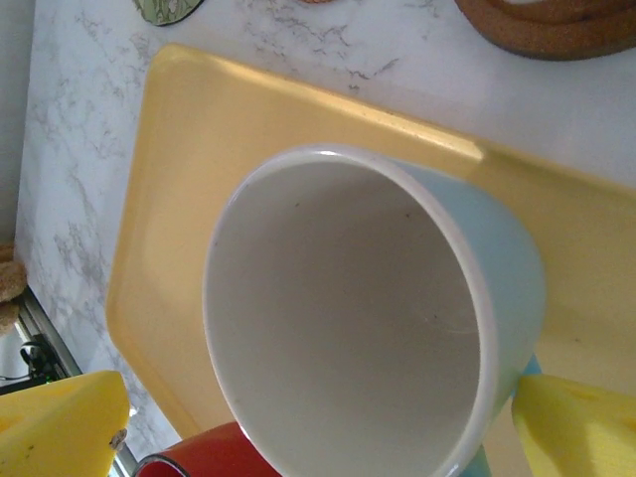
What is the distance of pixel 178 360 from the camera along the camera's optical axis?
0.317 meters

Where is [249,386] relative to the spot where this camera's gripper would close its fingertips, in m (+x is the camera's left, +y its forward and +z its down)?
(0.021, 0.022, 0.007)

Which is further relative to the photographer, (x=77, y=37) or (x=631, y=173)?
(x=77, y=37)

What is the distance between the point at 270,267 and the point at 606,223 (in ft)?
0.387

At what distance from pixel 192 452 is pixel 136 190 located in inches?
9.41

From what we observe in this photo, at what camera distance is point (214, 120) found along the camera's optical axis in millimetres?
274

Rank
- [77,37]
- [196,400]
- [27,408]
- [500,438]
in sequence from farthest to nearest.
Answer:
[77,37] → [196,400] → [500,438] → [27,408]

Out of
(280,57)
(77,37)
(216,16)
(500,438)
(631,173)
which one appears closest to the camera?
(631,173)

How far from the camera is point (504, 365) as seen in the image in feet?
0.250

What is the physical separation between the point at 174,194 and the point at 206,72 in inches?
3.78

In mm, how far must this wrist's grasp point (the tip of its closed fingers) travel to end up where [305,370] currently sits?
36

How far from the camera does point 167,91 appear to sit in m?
0.309

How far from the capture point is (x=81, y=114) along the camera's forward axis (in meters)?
0.427

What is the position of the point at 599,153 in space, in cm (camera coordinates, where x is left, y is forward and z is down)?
(-10.2, 13.9, -3.2)

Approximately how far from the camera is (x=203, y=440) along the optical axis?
7.39 inches

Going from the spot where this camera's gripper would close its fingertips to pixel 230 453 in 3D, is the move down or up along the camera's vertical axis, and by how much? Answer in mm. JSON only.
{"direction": "down", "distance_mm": 61}

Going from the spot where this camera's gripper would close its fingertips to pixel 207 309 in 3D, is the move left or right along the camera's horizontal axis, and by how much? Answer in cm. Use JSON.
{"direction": "left", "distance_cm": 3.3}

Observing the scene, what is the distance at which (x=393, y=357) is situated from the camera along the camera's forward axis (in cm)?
14.8

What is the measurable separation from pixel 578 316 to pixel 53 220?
56.5 centimetres

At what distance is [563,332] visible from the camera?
0.479ft

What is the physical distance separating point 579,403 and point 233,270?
3.54 inches

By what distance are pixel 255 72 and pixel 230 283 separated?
0.167 meters

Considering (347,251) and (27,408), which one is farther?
(347,251)

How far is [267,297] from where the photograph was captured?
12.7 centimetres

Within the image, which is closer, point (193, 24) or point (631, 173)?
point (631, 173)

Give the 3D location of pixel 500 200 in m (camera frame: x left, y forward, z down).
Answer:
(-0.073, 0.156, -0.017)

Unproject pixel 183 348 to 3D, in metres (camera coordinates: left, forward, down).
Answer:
(0.107, 0.311, 0.085)
